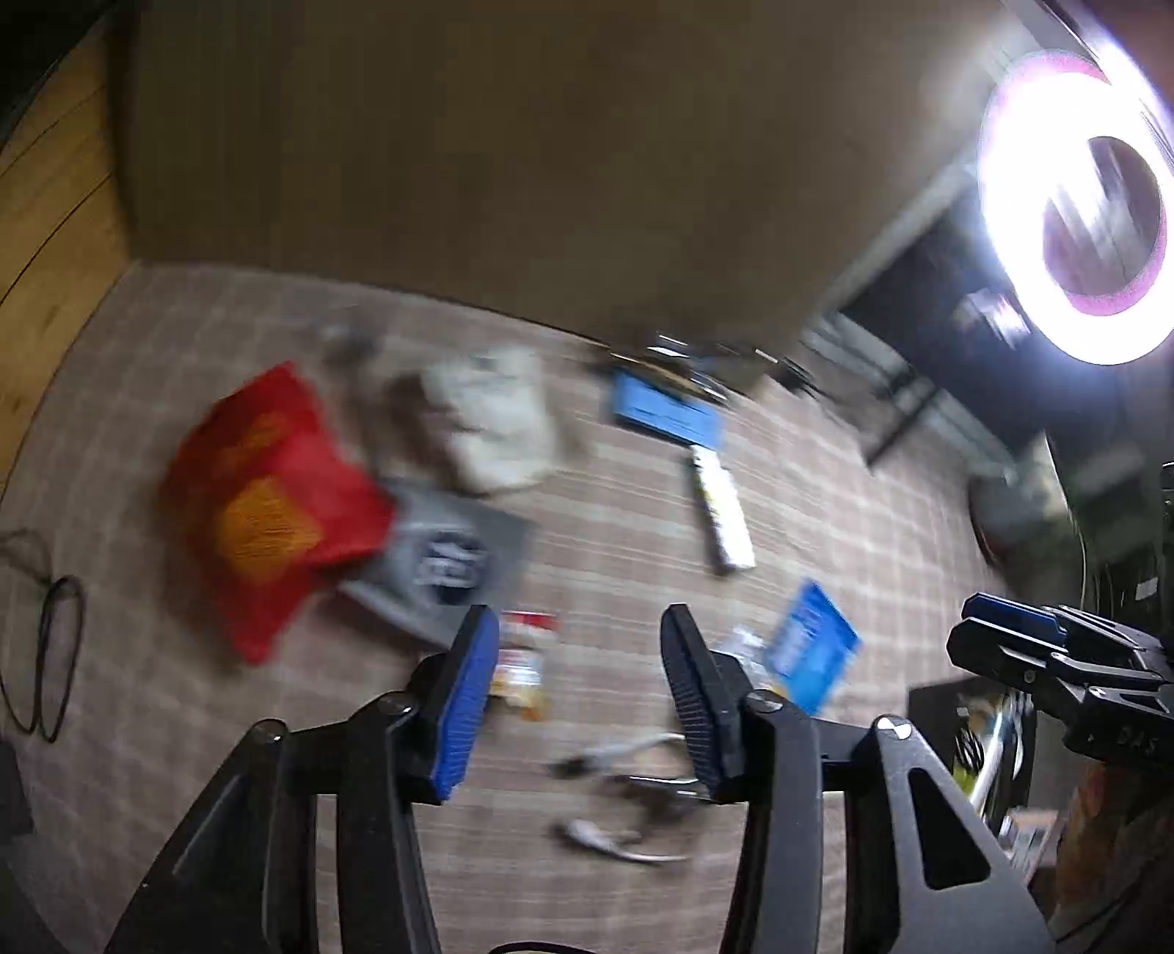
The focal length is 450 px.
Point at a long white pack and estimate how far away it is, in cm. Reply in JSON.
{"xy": [723, 514], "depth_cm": 27.5}
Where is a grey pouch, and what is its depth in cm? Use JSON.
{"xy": [448, 562], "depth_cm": 21.1}
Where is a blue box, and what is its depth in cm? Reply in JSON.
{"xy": [665, 415], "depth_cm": 28.4}
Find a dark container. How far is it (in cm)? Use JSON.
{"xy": [932, 709], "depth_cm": 26.2}
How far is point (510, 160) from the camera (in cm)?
18.7
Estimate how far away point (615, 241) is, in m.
0.23
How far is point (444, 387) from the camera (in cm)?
22.8
